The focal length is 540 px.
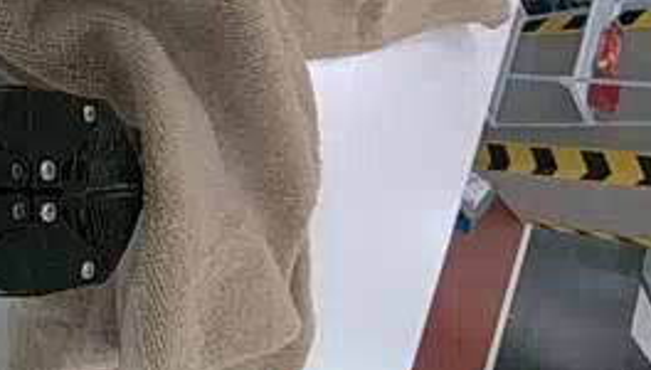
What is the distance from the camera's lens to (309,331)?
34.1 cm

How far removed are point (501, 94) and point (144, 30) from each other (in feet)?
7.41

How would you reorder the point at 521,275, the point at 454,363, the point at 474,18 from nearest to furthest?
the point at 474,18, the point at 454,363, the point at 521,275

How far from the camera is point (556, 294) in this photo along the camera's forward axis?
11.515 ft

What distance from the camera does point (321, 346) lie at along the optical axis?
0.37m

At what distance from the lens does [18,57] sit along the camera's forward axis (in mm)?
192

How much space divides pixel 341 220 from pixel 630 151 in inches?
73.70

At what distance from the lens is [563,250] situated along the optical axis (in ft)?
11.57

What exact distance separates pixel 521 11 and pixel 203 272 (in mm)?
2429

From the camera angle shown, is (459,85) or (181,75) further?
(459,85)

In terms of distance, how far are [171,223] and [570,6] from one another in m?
2.51

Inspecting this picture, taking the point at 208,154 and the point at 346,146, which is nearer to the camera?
the point at 208,154

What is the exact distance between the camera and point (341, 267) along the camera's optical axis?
378 mm

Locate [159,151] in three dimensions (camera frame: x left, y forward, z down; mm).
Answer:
(60, 192, -12)

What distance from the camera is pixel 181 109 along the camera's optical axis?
7.98 inches

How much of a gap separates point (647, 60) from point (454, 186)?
191.7 cm

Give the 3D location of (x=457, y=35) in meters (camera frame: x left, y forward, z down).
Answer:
(-0.113, 0.461, -0.128)

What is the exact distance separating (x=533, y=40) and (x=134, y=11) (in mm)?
2383

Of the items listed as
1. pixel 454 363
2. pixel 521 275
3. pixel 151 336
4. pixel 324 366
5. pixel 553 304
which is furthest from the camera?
pixel 553 304

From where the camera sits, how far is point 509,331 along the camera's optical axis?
9.708 feet

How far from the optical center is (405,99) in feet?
1.36

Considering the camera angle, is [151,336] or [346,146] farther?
[346,146]

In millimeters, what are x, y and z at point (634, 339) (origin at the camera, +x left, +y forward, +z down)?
(-3414, 5892, 1704)
